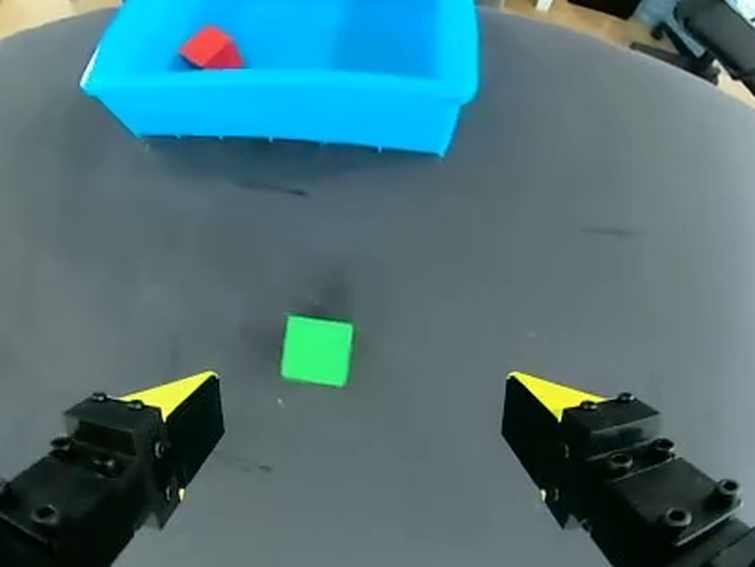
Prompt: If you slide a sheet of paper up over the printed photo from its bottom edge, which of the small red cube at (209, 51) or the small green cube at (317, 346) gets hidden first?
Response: the small green cube

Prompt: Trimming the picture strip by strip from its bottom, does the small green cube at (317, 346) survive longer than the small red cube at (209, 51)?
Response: no

